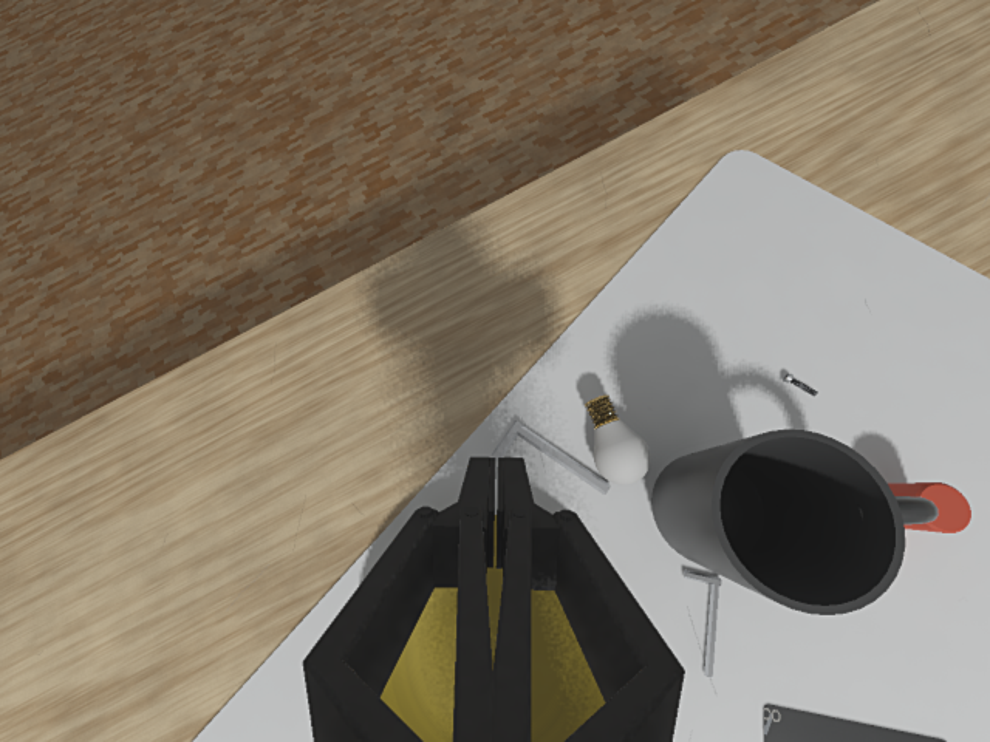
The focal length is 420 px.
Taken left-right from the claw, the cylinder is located 22.3 centimetres right.
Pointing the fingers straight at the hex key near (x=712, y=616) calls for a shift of 12.0 centimetres right and 10.0 centimetres down.
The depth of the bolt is 26.3 centimetres.
